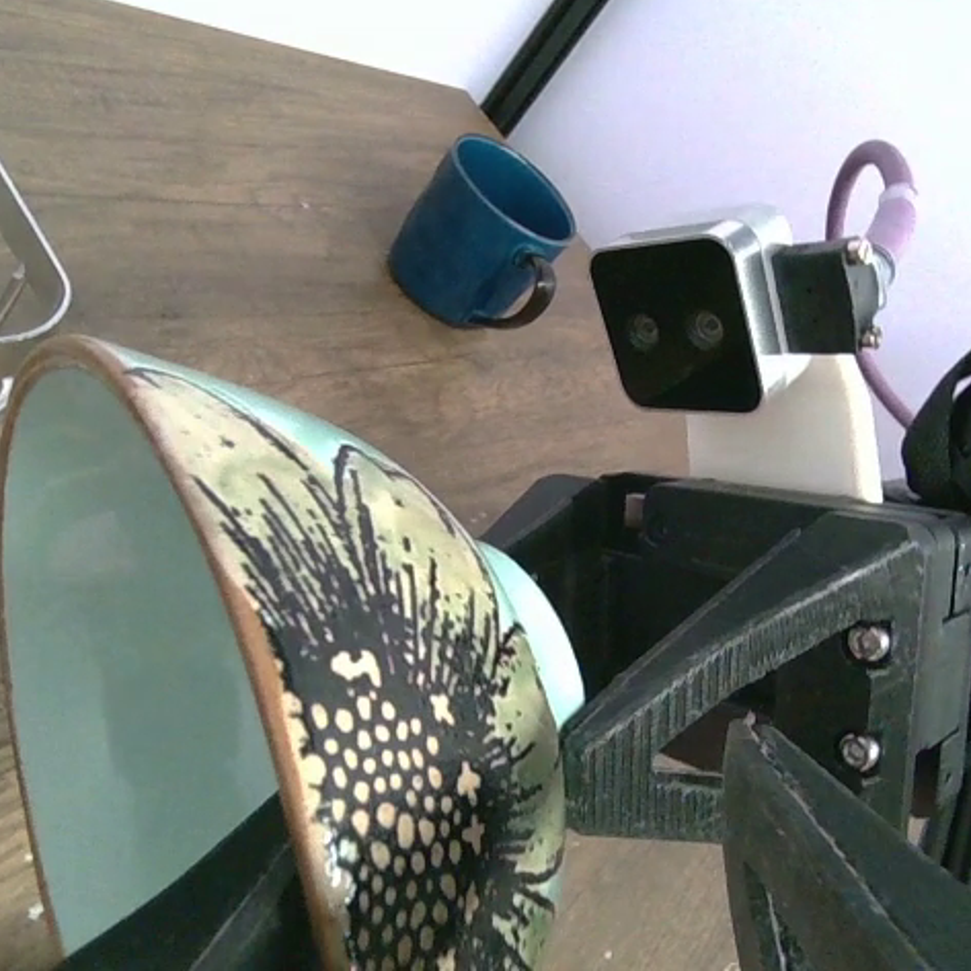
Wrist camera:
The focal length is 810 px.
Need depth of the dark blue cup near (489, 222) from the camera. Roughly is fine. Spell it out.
forty-five centimetres
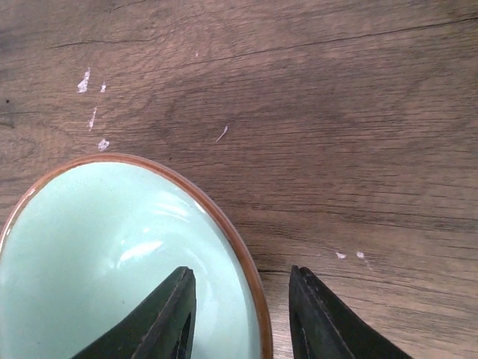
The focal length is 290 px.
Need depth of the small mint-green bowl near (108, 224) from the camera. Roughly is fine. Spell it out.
fourteen centimetres
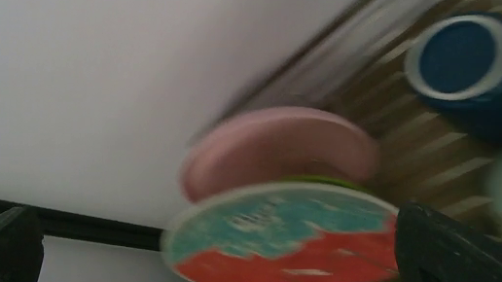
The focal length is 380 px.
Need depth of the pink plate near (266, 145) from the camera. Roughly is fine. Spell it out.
thirty-six centimetres
